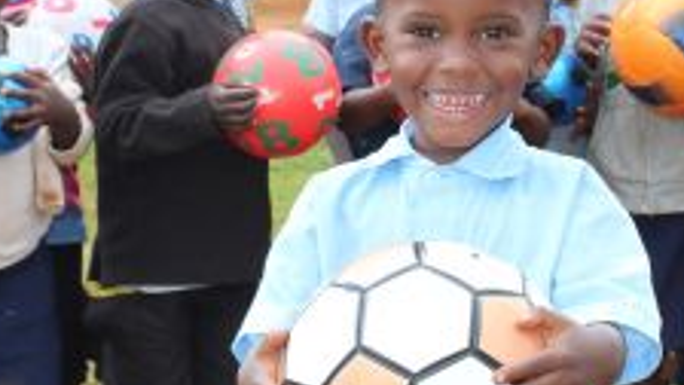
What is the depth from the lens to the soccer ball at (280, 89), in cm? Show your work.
Edges: (214, 82), (341, 82)
Physical span across the line of sight ≈ 24.7 cm
Span in the image = 341 − 214 = 127 px
Focal length ≈ 2010 px
Depth = focal length × physical span / span in the image = 2010 × 24.7 / 127 = 390.9 cm
